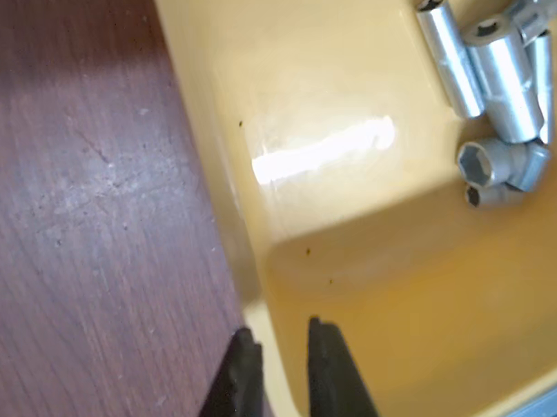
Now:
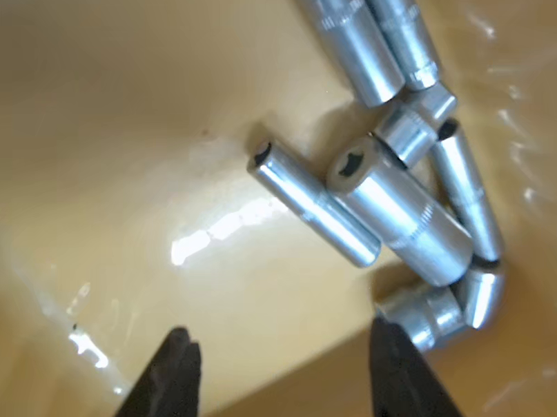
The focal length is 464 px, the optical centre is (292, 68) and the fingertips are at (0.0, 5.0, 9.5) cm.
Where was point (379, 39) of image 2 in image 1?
out of view
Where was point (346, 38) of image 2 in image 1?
out of view
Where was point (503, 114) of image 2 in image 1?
out of view
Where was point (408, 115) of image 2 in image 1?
[529, 7]
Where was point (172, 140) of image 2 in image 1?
out of view
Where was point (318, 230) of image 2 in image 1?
[444, 76]
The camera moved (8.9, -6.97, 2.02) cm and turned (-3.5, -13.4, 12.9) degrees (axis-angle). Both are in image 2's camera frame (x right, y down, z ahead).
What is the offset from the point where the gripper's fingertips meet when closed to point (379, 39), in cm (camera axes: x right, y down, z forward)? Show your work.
Match in image 1: out of view, so can't triangulate
Depth by eye ≈ 13.0 cm
Right of the camera = (x - centre x) · depth / focal length = (379 - 292) · 13.0 / 464 = 2.4 cm
Down from the camera = (y - centre y) · depth / focal length = (39 - 68) · 13.0 / 464 = -0.8 cm
Offset = (right, down, depth) - fingertips = (2.4, -0.8, 13.0) - (0.0, 5.0, 9.5) = (2.4, -5.8, 3.5) cm
Between the fingers? no
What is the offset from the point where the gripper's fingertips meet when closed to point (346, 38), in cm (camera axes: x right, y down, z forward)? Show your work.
Match in image 1: out of view, so can't triangulate
Depth by eye ≈ 12.7 cm
Right of the camera = (x - centre x) · depth / focal length = (346 - 292) · 12.7 / 464 = 1.5 cm
Down from the camera = (y - centre y) · depth / focal length = (38 - 68) · 12.7 / 464 = -0.8 cm
Offset = (right, down, depth) - fingertips = (1.5, -0.8, 12.7) - (0.0, 5.0, 9.5) = (1.5, -5.8, 3.2) cm
Between the fingers? no
